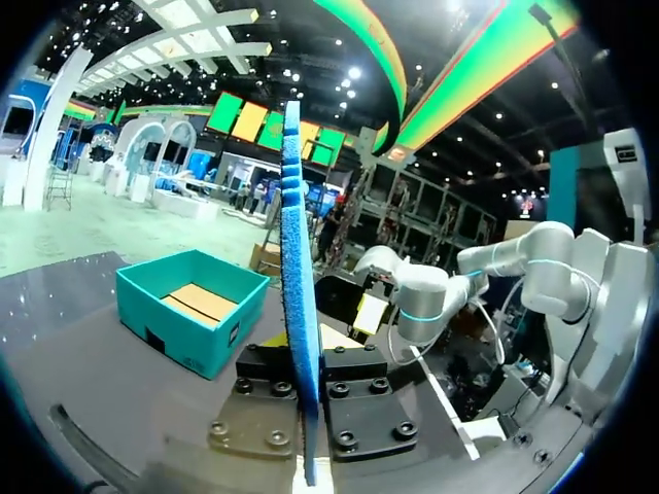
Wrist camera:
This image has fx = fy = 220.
What is the direct line distance between the spot at pixel (x=346, y=255) and the insole at (x=298, y=309)?
(A) 1.46 m
(B) 6.15 m
(C) 3.81 m
(D) 2.36 m
-> (D)
What is the direct line distance between the spot at pixel (x=372, y=127) and the spot at pixel (x=224, y=352)?
(A) 3.94 m
(B) 7.13 m
-> (B)
What is the direct line distance between the spot at pixel (x=341, y=305) and the spot at pixel (x=304, y=66)?
(A) 2.16 m
(B) 6.16 m
(C) 3.65 m
-> (B)
What is the direct line distance between the spot at pixel (x=271, y=249) and the spot at pixel (x=183, y=392)?
(A) 1.59 m
(B) 4.64 m
(C) 2.71 m
(D) 0.93 m
-> (C)
what depth is the insole at (x=298, y=309) at
(A) 0.11 m
(B) 0.07 m
(C) 0.04 m
(D) 0.03 m
-> (B)
depth from camera for the spot at pixel (x=183, y=392)
(A) 0.28 m
(B) 1.28 m
(C) 0.60 m
-> (A)
From where this photo was taken, how far away is the spot at pixel (x=271, y=249)?
(A) 1.78 m
(B) 2.95 m
-> (B)
